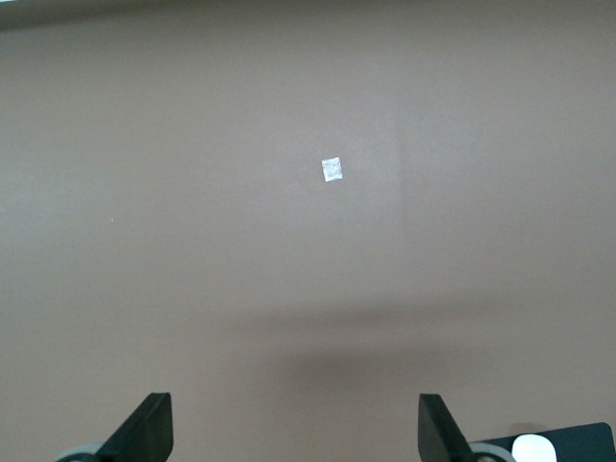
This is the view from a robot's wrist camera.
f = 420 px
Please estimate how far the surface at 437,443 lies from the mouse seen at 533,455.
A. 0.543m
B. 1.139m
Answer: A. 0.543m
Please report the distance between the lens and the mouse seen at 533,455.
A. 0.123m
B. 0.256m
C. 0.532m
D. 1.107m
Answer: C. 0.532m
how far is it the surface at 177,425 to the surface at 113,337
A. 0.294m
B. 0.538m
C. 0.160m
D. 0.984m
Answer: C. 0.160m
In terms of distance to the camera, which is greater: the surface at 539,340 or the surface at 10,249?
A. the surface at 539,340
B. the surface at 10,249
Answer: B. the surface at 10,249
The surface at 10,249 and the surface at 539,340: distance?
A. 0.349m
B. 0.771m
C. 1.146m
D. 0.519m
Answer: B. 0.771m
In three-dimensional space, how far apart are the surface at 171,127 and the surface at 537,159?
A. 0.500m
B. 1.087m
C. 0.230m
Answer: A. 0.500m
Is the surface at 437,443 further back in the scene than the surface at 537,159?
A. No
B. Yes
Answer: A. No
